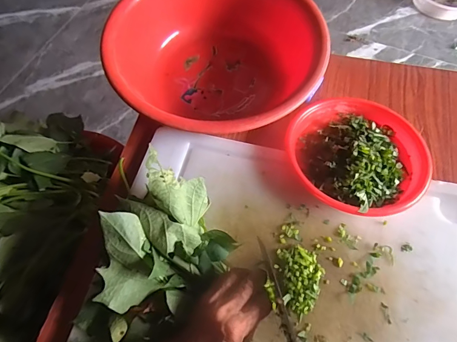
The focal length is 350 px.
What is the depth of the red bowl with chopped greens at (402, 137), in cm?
49.9
